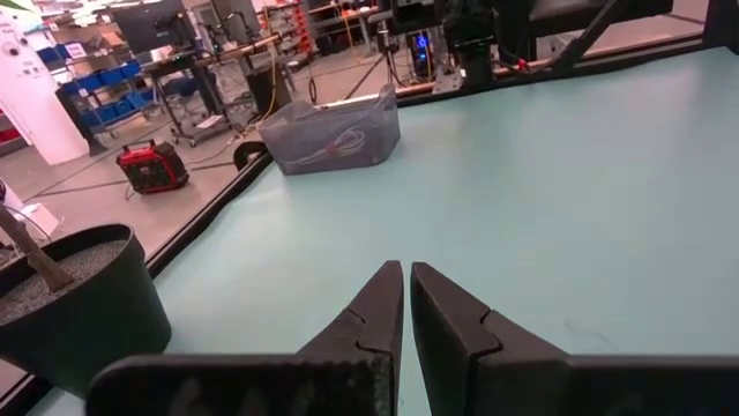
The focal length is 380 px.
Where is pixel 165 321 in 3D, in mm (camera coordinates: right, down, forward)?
(-179, 96, 321)

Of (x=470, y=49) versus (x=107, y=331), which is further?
(x=470, y=49)

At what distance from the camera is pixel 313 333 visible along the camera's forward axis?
0.273 metres

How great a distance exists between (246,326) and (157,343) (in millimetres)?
81

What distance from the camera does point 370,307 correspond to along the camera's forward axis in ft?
0.247

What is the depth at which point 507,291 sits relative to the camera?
9.94 inches

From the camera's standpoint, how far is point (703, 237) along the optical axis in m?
0.241

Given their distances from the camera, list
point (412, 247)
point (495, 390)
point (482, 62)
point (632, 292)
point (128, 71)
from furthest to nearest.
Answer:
point (128, 71) → point (482, 62) → point (412, 247) → point (632, 292) → point (495, 390)

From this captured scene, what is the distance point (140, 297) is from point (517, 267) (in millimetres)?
289

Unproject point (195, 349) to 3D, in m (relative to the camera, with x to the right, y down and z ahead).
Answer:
(-0.141, 0.110, 0.296)

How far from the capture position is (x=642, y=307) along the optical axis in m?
0.217

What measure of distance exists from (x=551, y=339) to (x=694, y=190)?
0.172 m

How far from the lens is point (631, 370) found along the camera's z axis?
0.114 feet

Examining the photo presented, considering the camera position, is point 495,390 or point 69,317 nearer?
point 495,390

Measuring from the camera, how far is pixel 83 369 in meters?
0.271

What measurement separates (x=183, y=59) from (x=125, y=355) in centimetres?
398.3

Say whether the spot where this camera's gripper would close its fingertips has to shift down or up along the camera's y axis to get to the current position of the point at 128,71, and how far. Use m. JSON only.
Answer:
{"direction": "up", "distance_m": 1.483}

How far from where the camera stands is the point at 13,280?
0.984ft

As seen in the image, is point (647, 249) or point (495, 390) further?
point (647, 249)

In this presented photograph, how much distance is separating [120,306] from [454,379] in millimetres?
295

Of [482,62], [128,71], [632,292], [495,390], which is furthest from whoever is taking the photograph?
[128,71]

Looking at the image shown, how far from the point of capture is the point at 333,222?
1.248 feet

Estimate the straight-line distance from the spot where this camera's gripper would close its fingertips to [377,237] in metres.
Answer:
0.230

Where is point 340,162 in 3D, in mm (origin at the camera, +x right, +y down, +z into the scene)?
(-44, -65, 499)

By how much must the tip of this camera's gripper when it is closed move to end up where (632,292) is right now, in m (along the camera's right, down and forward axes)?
(0.148, 0.031, 0.116)

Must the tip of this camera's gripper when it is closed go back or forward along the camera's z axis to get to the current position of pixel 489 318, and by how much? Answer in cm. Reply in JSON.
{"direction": "back", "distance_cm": 3.8}

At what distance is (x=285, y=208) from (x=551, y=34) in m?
0.584
